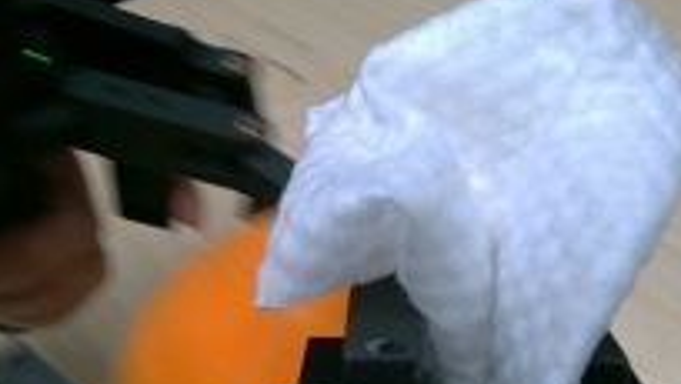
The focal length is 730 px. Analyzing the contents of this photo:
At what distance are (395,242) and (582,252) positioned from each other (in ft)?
0.068

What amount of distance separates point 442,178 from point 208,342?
6.1 centimetres

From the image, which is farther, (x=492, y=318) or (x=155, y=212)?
(x=155, y=212)

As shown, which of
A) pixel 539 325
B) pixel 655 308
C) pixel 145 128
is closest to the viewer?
pixel 539 325

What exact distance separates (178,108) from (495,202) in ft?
0.391

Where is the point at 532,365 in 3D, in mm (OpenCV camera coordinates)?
(20, 18, 75)

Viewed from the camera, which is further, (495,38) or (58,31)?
(58,31)

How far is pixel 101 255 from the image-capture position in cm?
22.2

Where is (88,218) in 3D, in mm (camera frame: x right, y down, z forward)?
(-71, 8, 211)

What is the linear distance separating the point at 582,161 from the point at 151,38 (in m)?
0.143

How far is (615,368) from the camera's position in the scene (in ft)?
0.245

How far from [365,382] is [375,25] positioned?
409 millimetres

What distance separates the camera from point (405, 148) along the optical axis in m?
0.085

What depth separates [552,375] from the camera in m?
0.073

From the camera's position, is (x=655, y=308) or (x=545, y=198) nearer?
(x=545, y=198)

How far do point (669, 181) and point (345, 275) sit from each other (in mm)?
38

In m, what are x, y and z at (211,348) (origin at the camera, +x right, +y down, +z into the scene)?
(-0.022, 0.027, 0.124)

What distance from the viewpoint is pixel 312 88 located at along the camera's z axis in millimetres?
415

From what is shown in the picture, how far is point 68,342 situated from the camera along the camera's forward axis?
0.293m

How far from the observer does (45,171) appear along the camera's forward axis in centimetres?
20.0

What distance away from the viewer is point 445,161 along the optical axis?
0.084 meters

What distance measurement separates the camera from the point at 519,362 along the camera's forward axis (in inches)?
3.01

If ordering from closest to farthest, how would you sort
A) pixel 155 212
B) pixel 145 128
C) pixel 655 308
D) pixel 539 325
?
1. pixel 539 325
2. pixel 145 128
3. pixel 155 212
4. pixel 655 308
